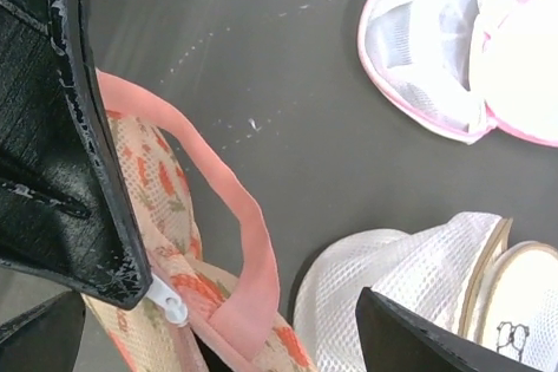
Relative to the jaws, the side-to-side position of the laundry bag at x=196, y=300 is 0.9 cm to the left.
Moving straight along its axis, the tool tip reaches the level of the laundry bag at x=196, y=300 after 0.9 cm.
